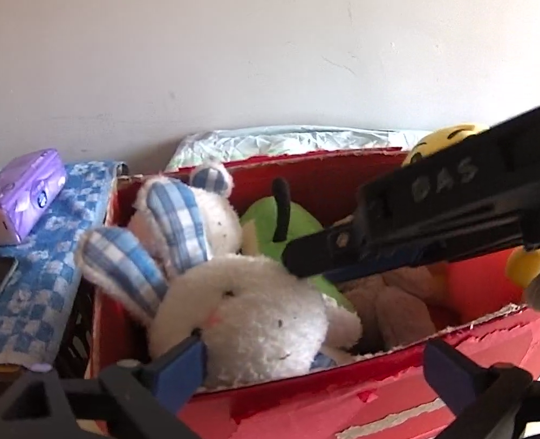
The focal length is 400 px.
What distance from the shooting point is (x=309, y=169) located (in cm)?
31.6

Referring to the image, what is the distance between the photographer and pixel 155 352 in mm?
169

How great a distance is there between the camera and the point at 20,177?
47.7 centimetres

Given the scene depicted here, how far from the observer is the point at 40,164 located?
0.512 m

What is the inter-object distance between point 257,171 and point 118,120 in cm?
49.2

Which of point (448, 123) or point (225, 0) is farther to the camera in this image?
point (448, 123)

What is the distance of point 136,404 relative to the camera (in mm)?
77

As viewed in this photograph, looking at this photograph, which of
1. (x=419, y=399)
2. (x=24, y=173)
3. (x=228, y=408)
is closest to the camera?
(x=228, y=408)

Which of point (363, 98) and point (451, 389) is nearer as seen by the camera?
point (451, 389)

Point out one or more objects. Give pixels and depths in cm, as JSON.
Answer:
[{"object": "red box", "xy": [415, 405], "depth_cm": 19.1}]

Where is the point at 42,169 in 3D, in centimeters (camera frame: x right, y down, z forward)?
(-33.0, -7.6, 51.1)

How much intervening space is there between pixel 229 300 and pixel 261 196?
0.520 ft

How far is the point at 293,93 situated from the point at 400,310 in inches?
20.42

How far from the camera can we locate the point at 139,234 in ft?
0.799

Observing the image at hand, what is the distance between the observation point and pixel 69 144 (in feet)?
2.318

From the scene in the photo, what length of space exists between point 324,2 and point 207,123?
291 millimetres

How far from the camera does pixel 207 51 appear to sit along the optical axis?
0.633 metres

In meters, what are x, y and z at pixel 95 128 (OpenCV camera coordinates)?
(-0.331, -0.174, 0.695)
